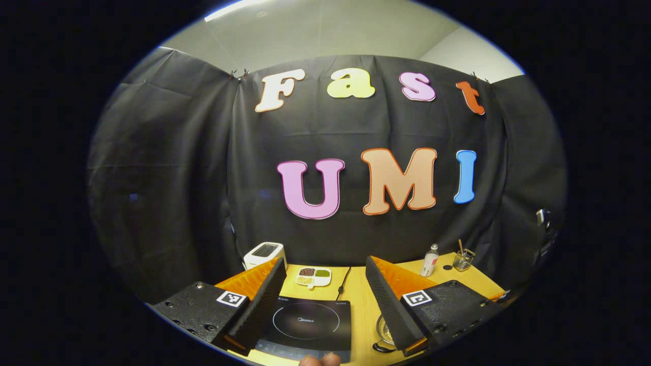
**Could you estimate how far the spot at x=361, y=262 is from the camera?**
I'd estimate 71.2 cm.

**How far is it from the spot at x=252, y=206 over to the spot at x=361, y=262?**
It's about 63.8 cm.

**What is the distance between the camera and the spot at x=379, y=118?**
Its depth is about 60.4 cm.

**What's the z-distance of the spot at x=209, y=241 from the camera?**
Somewhere near 61.9 cm.

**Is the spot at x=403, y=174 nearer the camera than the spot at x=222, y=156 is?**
yes

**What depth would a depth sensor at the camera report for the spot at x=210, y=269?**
Somewhere near 56.9 cm.

